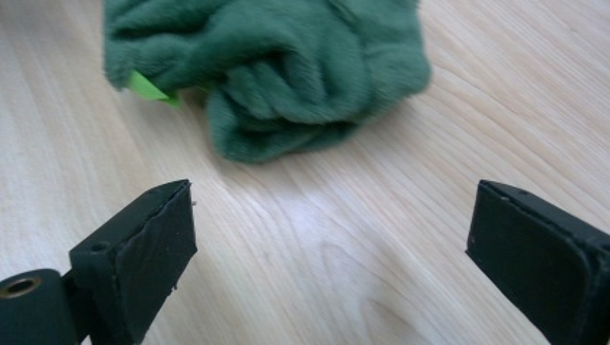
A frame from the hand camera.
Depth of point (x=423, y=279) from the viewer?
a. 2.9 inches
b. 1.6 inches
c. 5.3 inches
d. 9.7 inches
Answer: c. 5.3 inches
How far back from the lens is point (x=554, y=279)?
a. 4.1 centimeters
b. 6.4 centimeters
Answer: b. 6.4 centimeters
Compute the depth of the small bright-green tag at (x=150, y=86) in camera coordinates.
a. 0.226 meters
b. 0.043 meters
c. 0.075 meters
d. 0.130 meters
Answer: d. 0.130 meters
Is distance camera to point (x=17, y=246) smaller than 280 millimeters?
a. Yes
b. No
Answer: a. Yes
